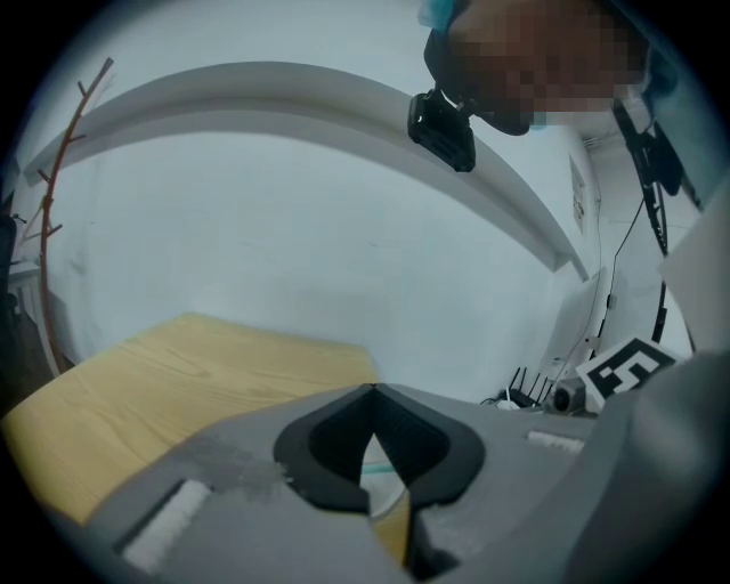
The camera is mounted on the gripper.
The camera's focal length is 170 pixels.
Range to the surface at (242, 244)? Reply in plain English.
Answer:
It's 0.417 meters away.
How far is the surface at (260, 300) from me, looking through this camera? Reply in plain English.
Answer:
Around 0.459 meters.
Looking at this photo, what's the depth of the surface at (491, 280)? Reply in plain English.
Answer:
Looks like 0.676 meters.
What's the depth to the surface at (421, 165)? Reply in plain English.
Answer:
About 0.502 meters from the camera.
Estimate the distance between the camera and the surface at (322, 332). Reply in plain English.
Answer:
About 0.522 meters from the camera.
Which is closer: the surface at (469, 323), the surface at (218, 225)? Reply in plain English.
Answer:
The surface at (218, 225) is in front.
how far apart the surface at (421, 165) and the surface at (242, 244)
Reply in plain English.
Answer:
Approximately 0.627 meters.
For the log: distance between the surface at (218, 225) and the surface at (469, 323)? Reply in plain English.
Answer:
approx 0.978 meters
